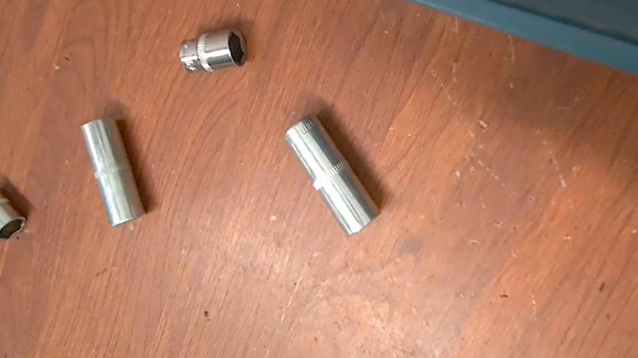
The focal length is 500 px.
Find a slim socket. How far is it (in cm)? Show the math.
Position in the image: (100, 134)
Opposite edges: (96, 119), (128, 221)
Size in the image = sqrt((128 - 96)**2 + (221 - 119)**2) = 107 px
Actual size ~ 4.7 cm
Depth = focal length * actual size / size in the image = 500 * 4.7 / 107 = 22.0 cm
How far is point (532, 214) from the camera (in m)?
0.189
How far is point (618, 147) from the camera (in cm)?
17.8
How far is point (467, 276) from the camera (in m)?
0.200
